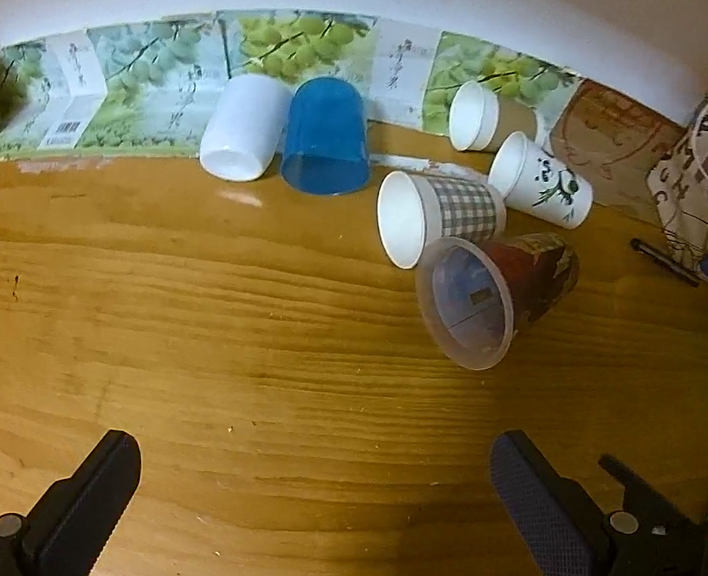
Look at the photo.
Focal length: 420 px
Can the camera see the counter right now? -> Yes.
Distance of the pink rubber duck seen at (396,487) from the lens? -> I can't see the pink rubber duck here.
